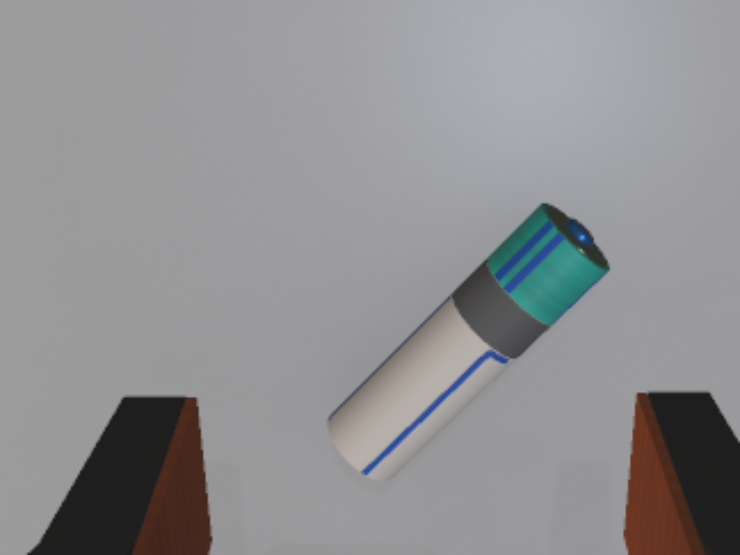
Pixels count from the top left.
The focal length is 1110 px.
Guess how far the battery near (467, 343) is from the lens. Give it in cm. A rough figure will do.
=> roughly 17 cm
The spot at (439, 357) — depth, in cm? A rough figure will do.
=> roughly 17 cm
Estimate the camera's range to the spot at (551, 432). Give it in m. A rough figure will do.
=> roughly 0.19 m
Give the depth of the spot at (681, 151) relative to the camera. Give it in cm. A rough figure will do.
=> roughly 17 cm
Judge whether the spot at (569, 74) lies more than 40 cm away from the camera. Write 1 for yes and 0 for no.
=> 0
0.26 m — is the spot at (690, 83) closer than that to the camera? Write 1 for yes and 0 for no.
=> 1
